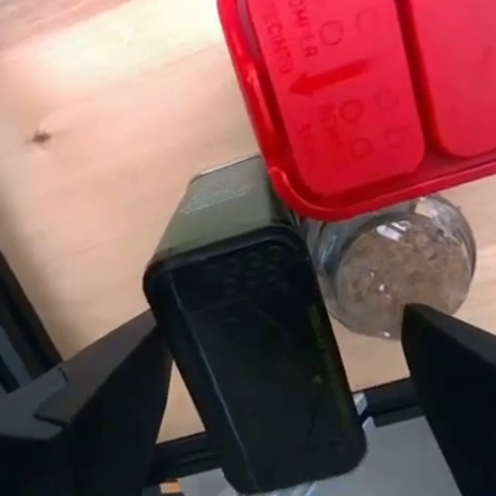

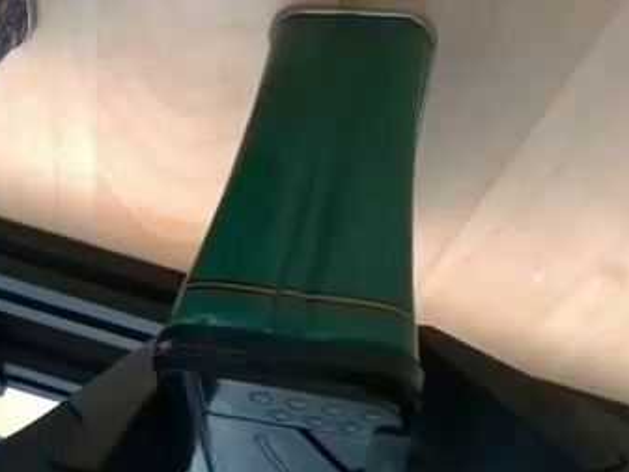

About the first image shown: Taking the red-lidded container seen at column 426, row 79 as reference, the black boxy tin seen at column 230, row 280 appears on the left side in the photo.
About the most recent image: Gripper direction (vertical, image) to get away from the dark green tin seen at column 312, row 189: down.
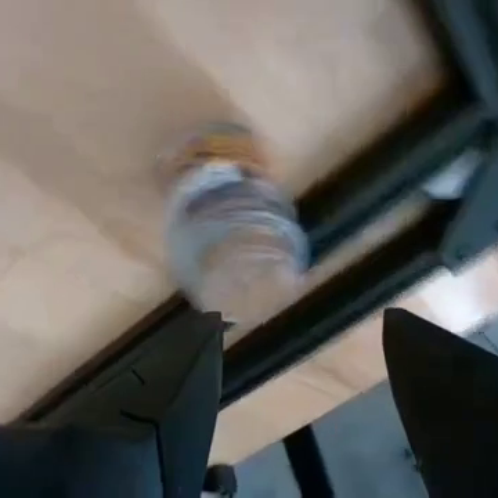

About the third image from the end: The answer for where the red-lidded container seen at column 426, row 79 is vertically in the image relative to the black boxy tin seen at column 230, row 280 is up.
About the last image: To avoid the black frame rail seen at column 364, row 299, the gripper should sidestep left.
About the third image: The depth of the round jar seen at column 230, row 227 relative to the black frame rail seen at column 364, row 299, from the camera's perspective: closer.
